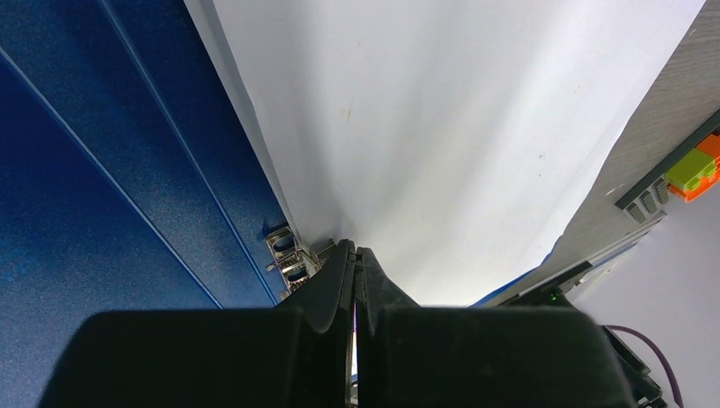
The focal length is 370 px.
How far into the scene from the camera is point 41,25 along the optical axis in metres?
0.063

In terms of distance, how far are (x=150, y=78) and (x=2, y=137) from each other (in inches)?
1.16

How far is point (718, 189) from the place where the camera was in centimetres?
53.6

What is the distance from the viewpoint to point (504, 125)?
0.164m

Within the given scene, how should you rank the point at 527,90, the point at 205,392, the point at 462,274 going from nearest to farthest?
the point at 205,392 < the point at 527,90 < the point at 462,274

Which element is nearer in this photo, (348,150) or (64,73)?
(64,73)

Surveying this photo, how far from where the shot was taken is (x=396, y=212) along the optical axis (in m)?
0.162

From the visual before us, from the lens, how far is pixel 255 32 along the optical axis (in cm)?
8.2

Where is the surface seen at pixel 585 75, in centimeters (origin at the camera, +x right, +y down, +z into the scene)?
(10.7, -6.1, 17.2)

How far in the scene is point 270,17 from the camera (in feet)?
0.268

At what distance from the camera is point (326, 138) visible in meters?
0.114

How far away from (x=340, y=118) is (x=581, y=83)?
0.133m

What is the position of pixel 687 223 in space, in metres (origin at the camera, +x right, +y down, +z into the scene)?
(0.523, 0.031, 0.580)

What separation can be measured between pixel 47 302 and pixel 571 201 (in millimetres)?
314

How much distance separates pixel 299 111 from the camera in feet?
0.336

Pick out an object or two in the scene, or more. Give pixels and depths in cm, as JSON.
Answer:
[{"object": "files", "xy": [441, 127], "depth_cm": 14.1}, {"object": "metal clip", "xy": [287, 252], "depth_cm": 14.0}]

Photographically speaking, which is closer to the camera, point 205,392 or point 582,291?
point 205,392

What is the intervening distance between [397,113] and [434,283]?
0.147 meters
